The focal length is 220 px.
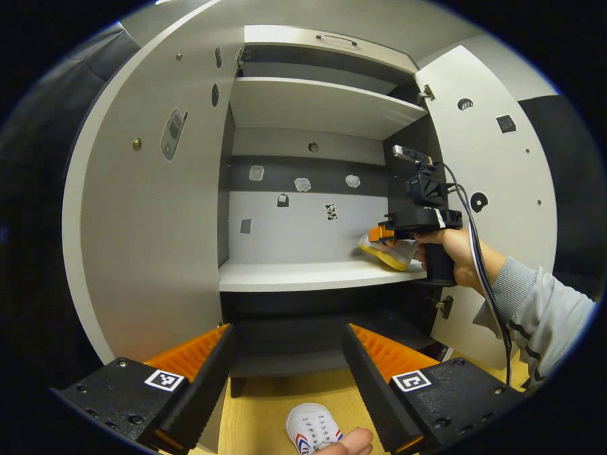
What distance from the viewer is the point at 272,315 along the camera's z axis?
54.5 centimetres

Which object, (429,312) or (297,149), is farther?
(297,149)

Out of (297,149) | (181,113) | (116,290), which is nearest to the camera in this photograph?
(116,290)

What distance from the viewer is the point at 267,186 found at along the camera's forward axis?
581 millimetres

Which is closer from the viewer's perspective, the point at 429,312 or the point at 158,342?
the point at 158,342

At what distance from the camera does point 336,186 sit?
0.620 meters

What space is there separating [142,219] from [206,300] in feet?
0.552

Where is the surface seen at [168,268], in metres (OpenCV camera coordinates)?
(-0.101, 0.034, 0.136)

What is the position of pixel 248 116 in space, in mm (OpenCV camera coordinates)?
(-145, -350, 504)

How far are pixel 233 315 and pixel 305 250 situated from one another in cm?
29.3

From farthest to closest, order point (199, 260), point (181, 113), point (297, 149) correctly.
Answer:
1. point (297, 149)
2. point (199, 260)
3. point (181, 113)

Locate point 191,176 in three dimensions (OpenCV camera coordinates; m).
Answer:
(-0.108, -0.058, 0.182)

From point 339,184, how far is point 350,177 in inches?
1.77

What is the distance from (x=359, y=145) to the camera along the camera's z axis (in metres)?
0.636

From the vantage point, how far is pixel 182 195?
0.166 metres

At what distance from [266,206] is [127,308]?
518 millimetres

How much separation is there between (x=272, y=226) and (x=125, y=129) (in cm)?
51.9

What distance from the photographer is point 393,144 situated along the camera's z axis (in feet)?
1.959

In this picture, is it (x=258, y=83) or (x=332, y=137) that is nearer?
(x=258, y=83)

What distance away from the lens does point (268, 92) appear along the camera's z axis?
397 mm

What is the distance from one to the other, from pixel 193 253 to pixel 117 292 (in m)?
0.126

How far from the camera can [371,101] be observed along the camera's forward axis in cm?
42.0

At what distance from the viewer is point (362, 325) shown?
1.566 feet
